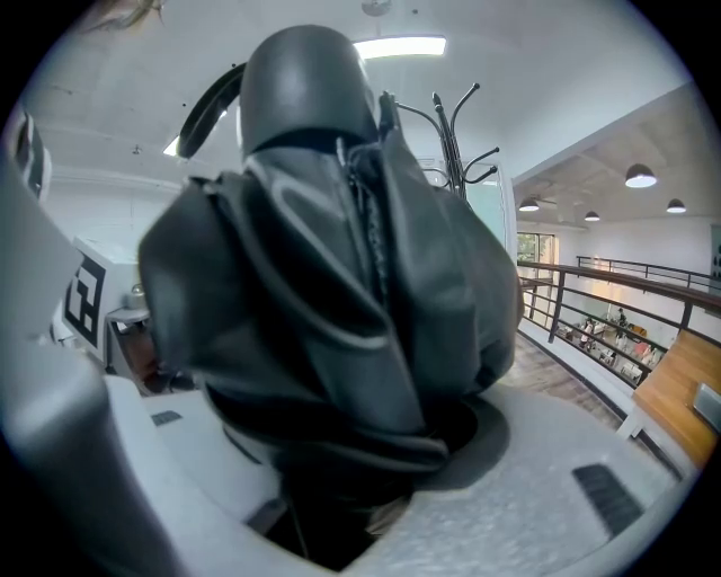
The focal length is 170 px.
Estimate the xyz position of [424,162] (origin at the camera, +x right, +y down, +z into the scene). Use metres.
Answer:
(0.789, -1.589, 1.886)

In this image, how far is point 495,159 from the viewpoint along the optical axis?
65.68 inches

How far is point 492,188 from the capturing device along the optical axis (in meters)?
1.906

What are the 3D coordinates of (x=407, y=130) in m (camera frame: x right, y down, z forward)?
(0.591, -2.105, 1.815)

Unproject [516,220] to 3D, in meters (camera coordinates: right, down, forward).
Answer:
(2.108, -0.875, 1.793)

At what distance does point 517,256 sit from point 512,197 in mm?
818

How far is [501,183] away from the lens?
1723 mm

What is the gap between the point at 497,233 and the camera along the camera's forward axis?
6.692ft

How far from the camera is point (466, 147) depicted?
171.7cm

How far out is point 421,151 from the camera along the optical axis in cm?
184.9

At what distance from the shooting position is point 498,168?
1.690 meters

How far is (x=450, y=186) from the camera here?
18.72 inches

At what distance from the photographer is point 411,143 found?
1.848 m
